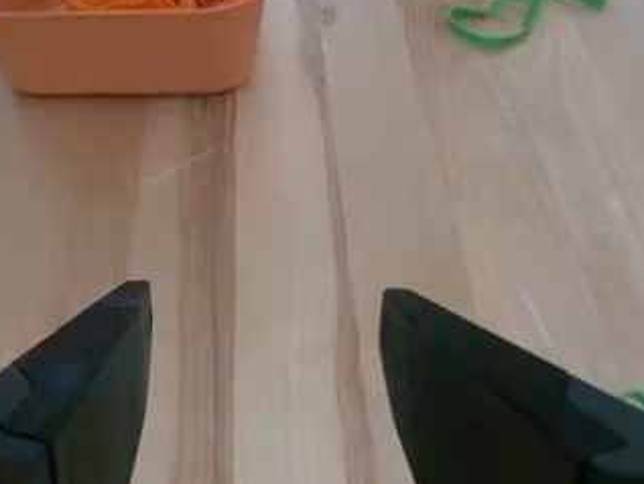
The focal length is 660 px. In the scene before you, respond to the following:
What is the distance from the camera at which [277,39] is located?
0.363 metres

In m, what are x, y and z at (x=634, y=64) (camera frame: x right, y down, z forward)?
(0.159, -0.093, 0.365)

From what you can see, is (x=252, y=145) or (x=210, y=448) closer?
(x=210, y=448)

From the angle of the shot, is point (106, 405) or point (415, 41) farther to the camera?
point (415, 41)

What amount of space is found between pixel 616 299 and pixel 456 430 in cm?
21.5

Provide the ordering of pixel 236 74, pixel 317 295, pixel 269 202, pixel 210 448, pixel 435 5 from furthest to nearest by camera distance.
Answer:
pixel 435 5 → pixel 236 74 → pixel 269 202 → pixel 317 295 → pixel 210 448

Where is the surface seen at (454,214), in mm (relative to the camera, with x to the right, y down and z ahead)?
(55, -12, 299)

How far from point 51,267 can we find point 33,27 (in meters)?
0.111

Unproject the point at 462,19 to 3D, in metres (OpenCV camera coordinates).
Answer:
(0.077, -0.125, 0.380)

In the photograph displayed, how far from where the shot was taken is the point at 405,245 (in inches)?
11.30

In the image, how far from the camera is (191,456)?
0.748 feet

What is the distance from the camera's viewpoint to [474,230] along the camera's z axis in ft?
0.965

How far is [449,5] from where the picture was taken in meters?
0.389

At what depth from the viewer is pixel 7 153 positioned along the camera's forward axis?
0.988 feet

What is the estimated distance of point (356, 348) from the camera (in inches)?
10.13

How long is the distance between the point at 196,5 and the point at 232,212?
12.8 cm

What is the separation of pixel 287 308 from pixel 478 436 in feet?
0.611

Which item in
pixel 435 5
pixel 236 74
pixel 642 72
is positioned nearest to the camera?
pixel 236 74

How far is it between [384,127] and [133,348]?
258mm

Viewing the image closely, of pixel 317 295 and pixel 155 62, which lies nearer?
pixel 317 295

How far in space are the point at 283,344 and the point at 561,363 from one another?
10.1 cm

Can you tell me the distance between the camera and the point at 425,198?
30.3cm

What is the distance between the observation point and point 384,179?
12.12 inches
